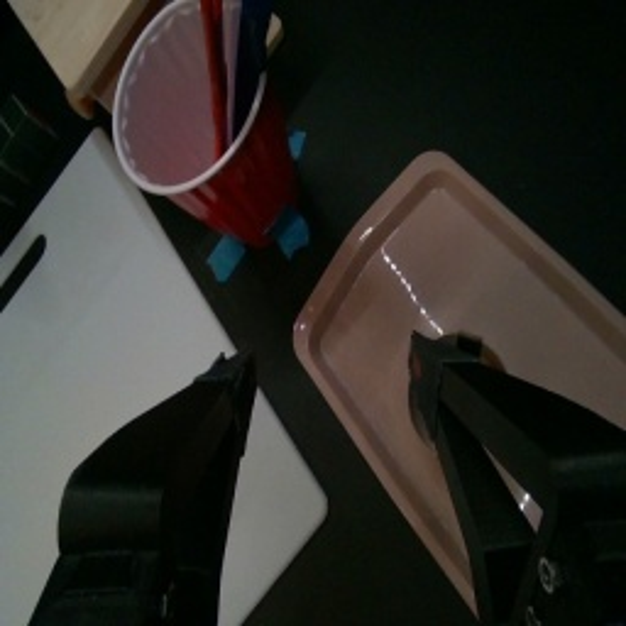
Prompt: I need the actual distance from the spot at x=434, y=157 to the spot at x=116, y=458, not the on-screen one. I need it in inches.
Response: 10.7 inches.

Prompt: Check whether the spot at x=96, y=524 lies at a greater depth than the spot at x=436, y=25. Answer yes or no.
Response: No.

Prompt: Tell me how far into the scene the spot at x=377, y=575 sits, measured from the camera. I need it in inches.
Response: 9.7 inches.

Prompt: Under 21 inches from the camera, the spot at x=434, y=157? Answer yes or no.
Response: Yes.

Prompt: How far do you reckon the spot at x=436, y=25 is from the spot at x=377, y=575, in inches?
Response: 12.9 inches.

